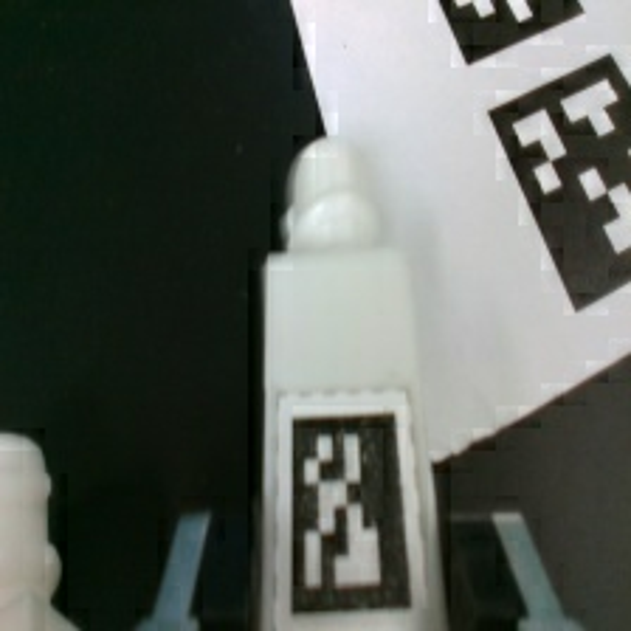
Prompt: Is the spot at pixel (542, 328) out past 30 centimeters from the camera?
Response: no

Prompt: Does the spot at pixel (407, 29) appear deeper in the image than the spot at pixel (598, 592)?
Response: yes

Prompt: Give me the depth of the spot at pixel (97, 438).
Response: 11.7 centimeters

Prompt: Find the depth of the spot at pixel (373, 97).
Response: 15.8 centimeters

